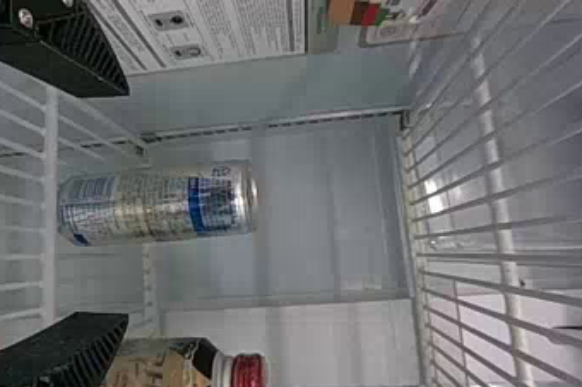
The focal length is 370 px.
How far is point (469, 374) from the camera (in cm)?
26.0
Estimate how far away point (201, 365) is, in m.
0.240
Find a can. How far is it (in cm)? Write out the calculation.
Location: (178, 202)
Edges: (153, 169), (160, 239)
Size in the image = √((160 - 153)² + (239 - 169)²) = 70 px
Physical size ≈ 4.8 cm
Distance = focal length · physical size / size in the image = 370 · 4.8 / 70 = 25.4 cm
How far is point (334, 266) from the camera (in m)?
0.400
